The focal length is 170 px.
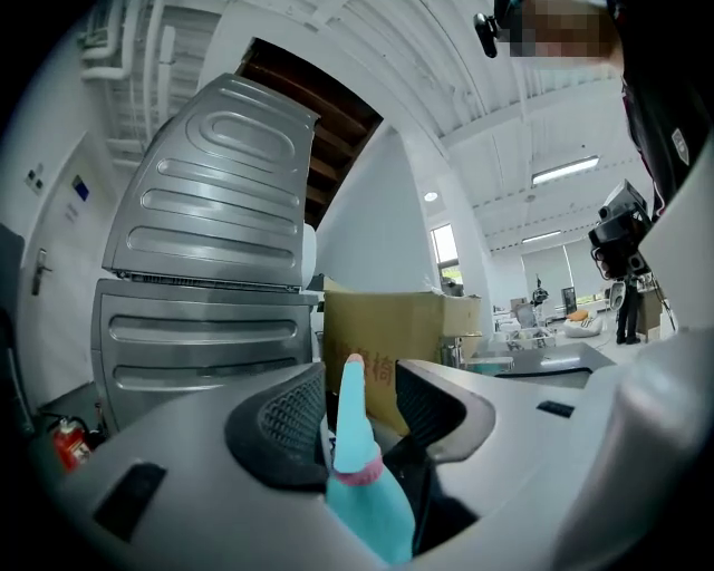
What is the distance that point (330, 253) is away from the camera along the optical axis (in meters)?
1.771

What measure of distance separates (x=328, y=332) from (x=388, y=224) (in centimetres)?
94.1

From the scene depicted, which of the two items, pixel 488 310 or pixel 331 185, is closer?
pixel 488 310

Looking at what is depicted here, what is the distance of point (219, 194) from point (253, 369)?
411 mm

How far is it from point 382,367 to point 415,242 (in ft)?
2.821

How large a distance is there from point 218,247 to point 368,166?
1.640 metres

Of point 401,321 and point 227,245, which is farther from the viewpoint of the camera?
point 401,321

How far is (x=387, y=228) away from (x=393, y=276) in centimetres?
38.3

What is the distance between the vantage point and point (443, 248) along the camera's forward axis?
184.27 inches

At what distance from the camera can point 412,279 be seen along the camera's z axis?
42.58 inches

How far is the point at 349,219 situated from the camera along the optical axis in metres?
1.597

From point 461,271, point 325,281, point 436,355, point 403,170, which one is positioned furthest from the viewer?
point 461,271

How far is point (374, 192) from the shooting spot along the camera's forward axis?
1386mm

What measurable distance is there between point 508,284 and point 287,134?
6434 mm

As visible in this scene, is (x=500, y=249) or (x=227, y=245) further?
(x=500, y=249)

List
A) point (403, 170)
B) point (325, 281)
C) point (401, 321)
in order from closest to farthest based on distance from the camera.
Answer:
point (401, 321) → point (325, 281) → point (403, 170)

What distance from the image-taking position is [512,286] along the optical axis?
4258 millimetres

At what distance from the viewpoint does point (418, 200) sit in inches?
42.34

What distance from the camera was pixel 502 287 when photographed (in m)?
4.487

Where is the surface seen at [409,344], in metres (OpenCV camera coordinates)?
(0.141, 0.165, 0.432)

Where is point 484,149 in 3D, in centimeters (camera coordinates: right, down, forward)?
(155.5, -164.4, 144.3)

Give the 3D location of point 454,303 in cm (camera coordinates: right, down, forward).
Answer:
(27.3, 5.8, 43.7)

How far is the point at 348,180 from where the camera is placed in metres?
1.672
